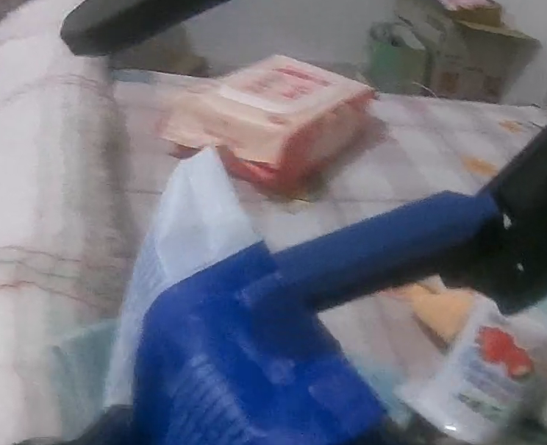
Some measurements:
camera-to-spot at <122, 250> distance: 28.2 cm
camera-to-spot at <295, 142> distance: 39.5 cm
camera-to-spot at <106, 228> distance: 27.7 cm
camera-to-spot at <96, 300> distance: 23.2 cm
